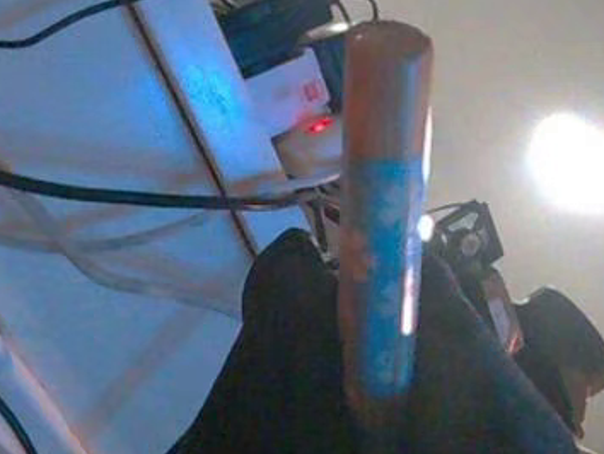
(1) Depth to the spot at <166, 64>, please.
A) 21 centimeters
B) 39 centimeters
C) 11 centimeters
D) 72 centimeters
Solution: B) 39 centimeters
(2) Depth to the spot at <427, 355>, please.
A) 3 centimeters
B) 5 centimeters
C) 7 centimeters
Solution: C) 7 centimeters
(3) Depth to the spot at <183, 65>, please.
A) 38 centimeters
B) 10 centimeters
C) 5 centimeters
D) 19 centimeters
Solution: A) 38 centimeters
